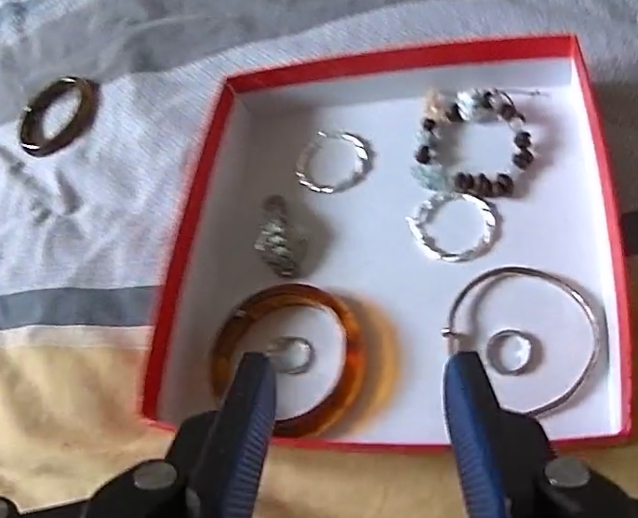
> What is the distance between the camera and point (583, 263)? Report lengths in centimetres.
24.5
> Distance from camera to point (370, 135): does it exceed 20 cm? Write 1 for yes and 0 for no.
1
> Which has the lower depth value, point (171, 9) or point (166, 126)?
point (166, 126)
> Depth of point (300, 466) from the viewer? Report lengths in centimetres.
23.9
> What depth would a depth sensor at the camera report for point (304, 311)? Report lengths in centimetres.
28.0
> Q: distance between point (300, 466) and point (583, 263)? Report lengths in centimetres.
15.7
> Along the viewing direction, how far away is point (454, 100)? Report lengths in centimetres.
30.8
